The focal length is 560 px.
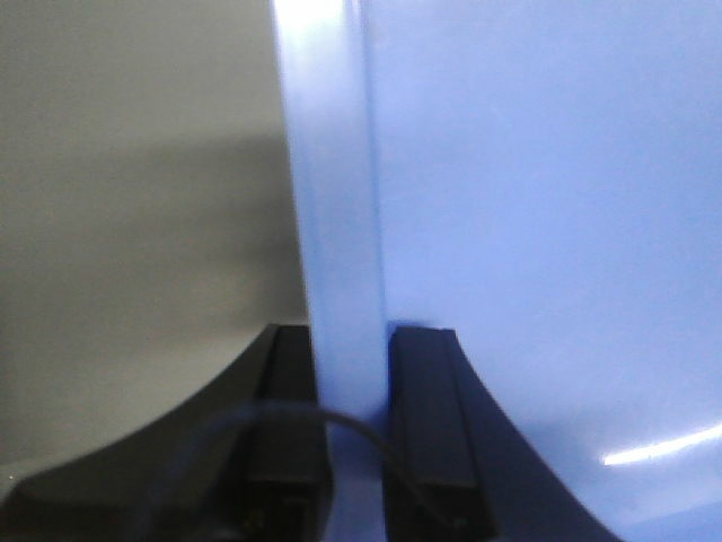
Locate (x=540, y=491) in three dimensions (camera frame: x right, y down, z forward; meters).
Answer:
(0.023, 0.030, 0.068)

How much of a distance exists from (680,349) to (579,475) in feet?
0.15

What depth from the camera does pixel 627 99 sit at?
0.435 ft

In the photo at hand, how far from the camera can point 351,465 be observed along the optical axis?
0.09 m

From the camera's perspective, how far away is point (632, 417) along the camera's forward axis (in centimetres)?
15.3

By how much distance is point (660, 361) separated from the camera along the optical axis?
0.491 ft

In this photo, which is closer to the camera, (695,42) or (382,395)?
(382,395)

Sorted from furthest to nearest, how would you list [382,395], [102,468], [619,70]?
[619,70], [382,395], [102,468]

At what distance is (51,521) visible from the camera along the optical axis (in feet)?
0.18

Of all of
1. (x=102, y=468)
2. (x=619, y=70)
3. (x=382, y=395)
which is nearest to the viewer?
(x=102, y=468)

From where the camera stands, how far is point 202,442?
71 mm

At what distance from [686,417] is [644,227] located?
0.190 ft

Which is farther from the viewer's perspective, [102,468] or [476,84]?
[476,84]

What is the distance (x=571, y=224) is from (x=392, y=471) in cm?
8.5

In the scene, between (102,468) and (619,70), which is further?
(619,70)

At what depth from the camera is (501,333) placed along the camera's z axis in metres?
0.14

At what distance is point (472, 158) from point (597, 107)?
32 mm

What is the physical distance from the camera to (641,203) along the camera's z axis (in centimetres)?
13.9

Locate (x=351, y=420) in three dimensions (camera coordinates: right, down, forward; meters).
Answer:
(0.001, 0.029, 0.095)

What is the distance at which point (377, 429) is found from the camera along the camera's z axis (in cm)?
9.5

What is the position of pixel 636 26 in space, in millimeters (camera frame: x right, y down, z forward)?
(66, -51, 129)

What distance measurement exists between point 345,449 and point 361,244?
0.04 meters

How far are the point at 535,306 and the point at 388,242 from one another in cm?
4.1
